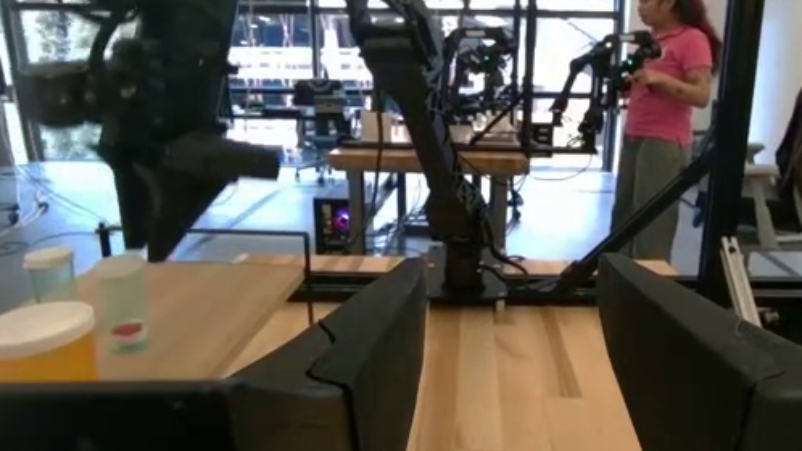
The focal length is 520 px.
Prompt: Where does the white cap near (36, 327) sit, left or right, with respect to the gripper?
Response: The answer is left.

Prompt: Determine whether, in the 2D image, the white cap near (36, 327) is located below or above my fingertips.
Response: The white cap near (36, 327) appears below the fingertips in the 2D image.

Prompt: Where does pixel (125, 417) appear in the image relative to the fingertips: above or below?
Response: In the image, pixel (125, 417) is below the fingertips.

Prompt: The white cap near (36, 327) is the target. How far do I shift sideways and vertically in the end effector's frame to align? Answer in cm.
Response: Shift 21 centimeters to the left and 9 centimeters down.

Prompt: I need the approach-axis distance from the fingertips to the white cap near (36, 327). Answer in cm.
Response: 11 centimeters from the fingertips.

